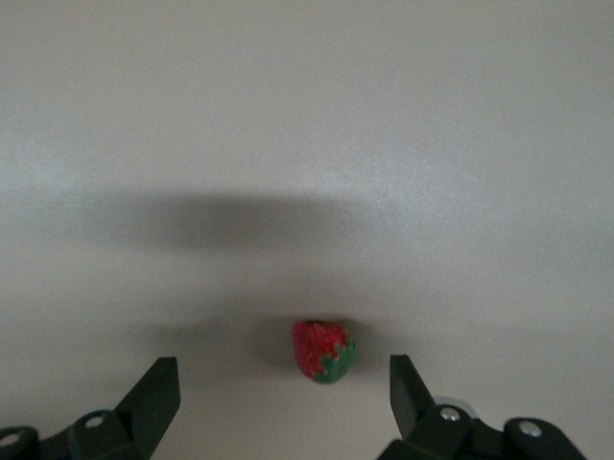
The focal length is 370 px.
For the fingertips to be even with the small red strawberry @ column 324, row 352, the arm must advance 0.024 metres.
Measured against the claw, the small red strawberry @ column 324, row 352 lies right.
